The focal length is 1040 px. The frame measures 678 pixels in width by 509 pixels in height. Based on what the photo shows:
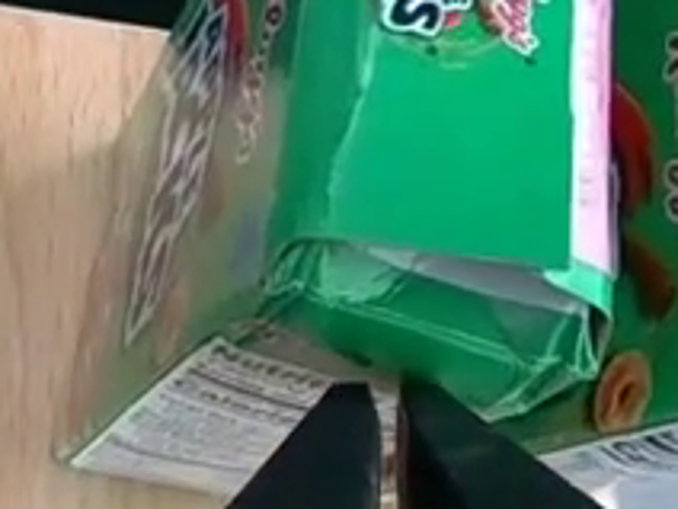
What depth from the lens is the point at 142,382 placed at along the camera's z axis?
0.139 meters

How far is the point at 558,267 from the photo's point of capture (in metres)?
0.101

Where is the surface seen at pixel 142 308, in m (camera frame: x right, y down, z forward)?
(-0.028, 0.008, 0.148)

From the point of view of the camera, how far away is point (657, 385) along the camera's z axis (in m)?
0.135

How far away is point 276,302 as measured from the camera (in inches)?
3.95

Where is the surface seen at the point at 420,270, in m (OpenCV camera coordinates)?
(0.008, 0.002, 0.100)

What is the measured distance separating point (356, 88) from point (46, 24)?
0.144 m

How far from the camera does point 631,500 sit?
1.260m

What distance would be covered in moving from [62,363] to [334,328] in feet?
0.374

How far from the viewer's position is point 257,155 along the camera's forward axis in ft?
0.361

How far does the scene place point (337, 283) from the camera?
9.9 centimetres

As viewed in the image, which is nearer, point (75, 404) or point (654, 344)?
point (654, 344)

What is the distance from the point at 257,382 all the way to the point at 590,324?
0.040 meters

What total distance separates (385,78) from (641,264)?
58 millimetres

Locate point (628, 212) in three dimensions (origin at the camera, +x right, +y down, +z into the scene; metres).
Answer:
(0.040, -0.006, 0.148)

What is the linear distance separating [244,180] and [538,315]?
0.112 feet

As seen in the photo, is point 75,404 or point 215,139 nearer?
point 215,139

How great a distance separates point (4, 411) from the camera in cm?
19.7

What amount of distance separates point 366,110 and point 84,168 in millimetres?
130

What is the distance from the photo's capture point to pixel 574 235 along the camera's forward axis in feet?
0.338
